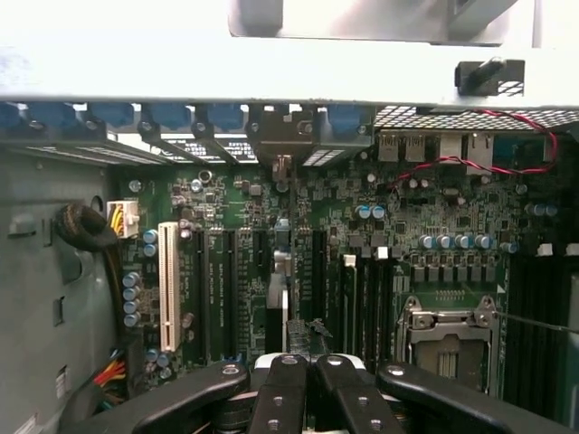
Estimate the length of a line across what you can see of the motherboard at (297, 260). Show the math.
Physical size ~ 27.4 cm
Opposite edges: (123, 256), (509, 266)
Size in pixels = sqrt((509 - 123)**2 + (266 - 256)**2) = 386 px
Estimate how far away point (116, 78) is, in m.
0.09
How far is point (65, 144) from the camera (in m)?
0.14
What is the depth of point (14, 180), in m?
0.15
